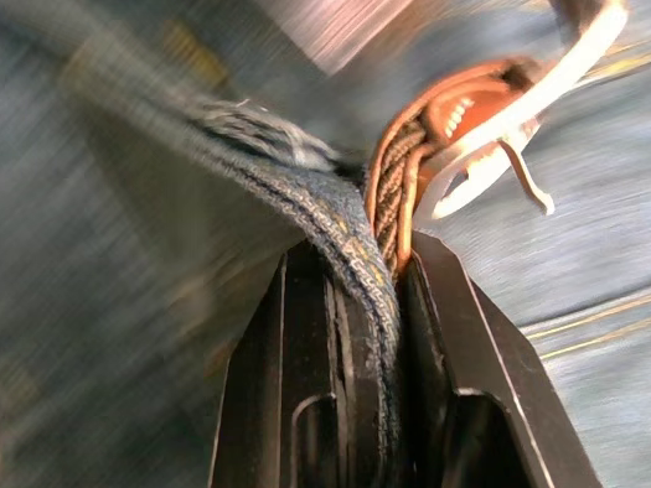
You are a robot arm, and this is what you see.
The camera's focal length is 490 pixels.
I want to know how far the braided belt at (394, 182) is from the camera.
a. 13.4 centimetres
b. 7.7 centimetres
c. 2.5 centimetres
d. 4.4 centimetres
b

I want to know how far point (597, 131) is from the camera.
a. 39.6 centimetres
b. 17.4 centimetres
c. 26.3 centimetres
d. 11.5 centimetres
b

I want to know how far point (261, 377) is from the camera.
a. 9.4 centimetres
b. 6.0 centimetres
b

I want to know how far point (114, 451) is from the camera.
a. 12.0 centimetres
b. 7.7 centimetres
a

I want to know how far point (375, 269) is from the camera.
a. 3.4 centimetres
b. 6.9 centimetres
b

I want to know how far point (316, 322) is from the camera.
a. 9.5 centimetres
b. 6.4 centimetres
b

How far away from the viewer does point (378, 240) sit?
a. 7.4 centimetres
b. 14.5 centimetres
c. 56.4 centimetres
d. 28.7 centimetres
a

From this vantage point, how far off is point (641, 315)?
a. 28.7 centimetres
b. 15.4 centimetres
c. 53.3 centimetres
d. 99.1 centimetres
b

